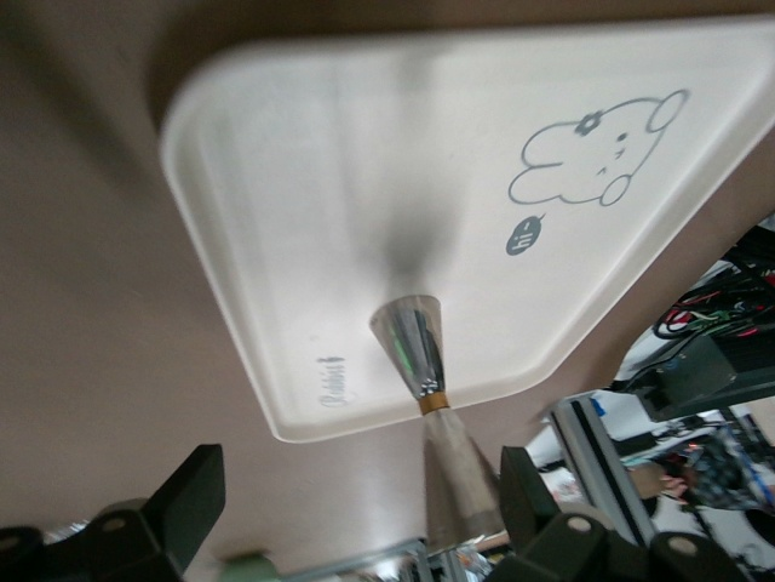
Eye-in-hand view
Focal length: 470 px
The separation between the fingertips and the bottle @ (414, 349) measures 7.9 cm.
With respect to the fingers, the tray @ (304, 182) is located on the left.
The up/down offset of the tray @ (304, 182) from the tool axis, in the end effector's frame, is 10.1 cm up.
